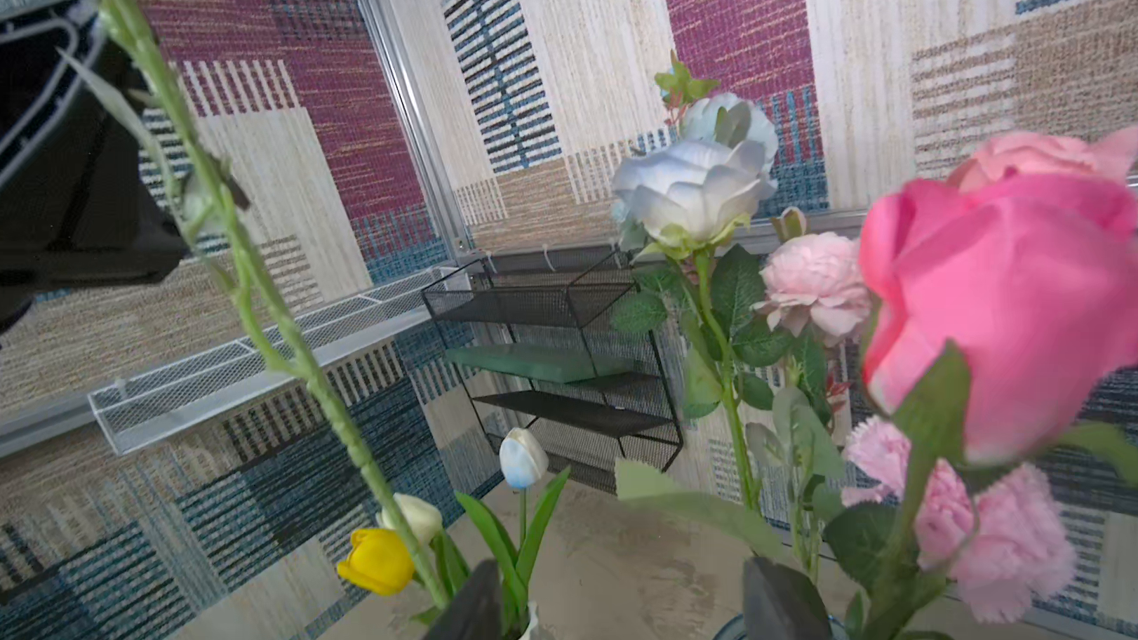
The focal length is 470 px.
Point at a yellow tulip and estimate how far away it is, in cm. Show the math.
Position in the image: (381, 567)
Endpoints: (351, 547), (413, 576)
Apparent size = sqrt((413 - 351)^2 + (576 - 547)^2) = 68 px
True size ≈ 4.1 cm
Distance from the camera = focal length * true size / apparent size = 470 * 4.1 / 68 = 28.3 cm
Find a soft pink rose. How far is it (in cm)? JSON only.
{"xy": [811, 275], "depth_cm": 26.0}
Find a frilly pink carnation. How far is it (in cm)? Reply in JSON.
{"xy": [1017, 558], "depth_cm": 15.5}
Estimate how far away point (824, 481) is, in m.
0.264
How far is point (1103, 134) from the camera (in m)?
0.338
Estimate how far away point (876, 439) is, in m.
0.195
